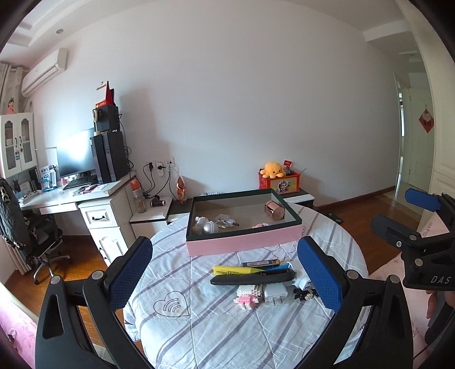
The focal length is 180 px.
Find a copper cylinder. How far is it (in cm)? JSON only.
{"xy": [274, 210], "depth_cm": 48.9}
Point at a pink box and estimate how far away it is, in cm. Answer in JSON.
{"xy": [242, 244], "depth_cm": 39.0}
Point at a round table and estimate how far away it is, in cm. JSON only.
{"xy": [199, 326], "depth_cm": 21.1}
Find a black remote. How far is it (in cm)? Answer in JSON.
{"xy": [253, 280], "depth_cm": 26.5}
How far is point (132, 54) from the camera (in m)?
1.098
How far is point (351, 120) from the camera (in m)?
1.549
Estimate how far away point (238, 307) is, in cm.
24.5
